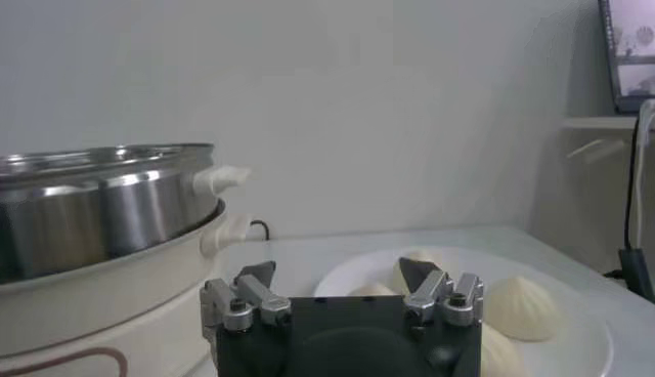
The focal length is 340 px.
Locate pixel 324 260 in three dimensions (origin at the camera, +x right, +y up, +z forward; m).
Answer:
(-0.009, -0.115, 0.590)

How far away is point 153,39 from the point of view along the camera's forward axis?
0.62 meters

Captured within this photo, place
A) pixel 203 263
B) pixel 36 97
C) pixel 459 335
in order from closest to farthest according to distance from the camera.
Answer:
pixel 459 335, pixel 203 263, pixel 36 97

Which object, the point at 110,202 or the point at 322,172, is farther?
the point at 322,172

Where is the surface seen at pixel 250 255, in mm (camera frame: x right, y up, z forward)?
(-150, -115, 635)

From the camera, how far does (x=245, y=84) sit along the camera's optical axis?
654 millimetres

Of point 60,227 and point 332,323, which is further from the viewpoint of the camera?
point 60,227

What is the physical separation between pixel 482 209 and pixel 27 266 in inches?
28.34

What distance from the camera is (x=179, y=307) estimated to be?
31.7 centimetres

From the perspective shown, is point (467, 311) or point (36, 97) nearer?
point (467, 311)

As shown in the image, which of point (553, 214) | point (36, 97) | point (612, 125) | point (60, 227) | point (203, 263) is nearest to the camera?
point (60, 227)

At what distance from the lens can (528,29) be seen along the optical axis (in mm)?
647

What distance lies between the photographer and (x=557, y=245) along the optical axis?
2.376 feet

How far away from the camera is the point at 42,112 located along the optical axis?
64.0 centimetres

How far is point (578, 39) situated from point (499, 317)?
23.68 inches

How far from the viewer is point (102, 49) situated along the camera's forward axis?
620 mm

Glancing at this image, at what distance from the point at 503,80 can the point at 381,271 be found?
0.46m

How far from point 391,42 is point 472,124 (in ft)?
0.75

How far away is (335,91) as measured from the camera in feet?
2.17

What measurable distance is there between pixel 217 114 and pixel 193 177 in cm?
37.9

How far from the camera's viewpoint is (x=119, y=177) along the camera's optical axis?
0.27 metres

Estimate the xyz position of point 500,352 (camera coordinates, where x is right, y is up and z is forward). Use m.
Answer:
(0.142, -0.131, 0.277)

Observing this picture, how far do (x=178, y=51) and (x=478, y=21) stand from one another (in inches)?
22.59
